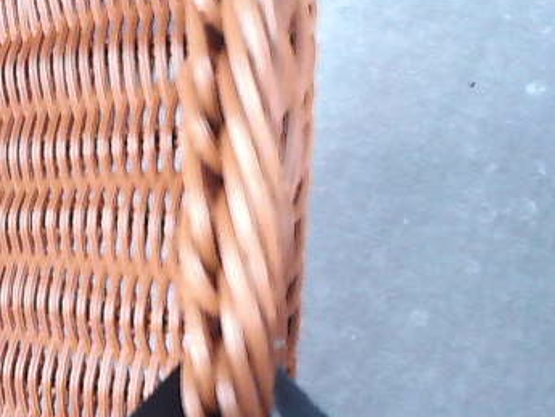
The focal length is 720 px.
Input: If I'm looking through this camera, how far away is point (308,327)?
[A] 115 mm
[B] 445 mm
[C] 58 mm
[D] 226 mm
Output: B
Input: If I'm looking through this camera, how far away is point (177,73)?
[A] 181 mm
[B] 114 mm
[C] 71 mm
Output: A
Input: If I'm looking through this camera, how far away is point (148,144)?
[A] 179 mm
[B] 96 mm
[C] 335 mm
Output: A
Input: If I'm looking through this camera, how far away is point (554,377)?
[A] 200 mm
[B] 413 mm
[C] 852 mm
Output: B
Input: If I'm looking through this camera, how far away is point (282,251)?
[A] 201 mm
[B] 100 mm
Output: B
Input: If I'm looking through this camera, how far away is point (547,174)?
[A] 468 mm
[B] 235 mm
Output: A
